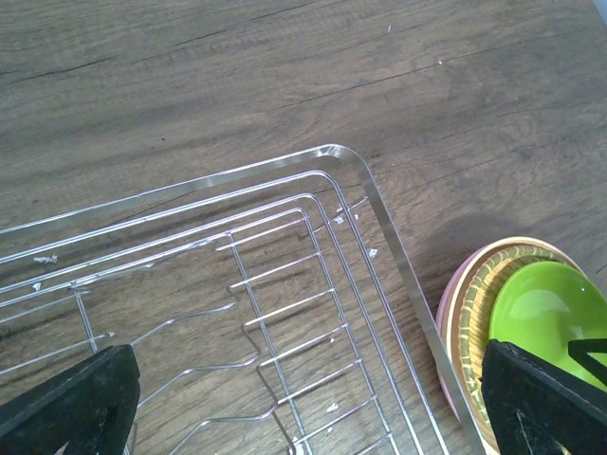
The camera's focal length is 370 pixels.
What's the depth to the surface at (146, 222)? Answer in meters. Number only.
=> 0.294
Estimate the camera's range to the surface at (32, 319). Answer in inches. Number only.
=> 10.2
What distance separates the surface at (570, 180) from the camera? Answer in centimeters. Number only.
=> 42.9
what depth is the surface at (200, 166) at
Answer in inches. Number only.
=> 12.4
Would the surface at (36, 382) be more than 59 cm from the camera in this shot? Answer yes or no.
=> No.
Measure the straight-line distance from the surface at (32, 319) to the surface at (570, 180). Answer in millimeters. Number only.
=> 543
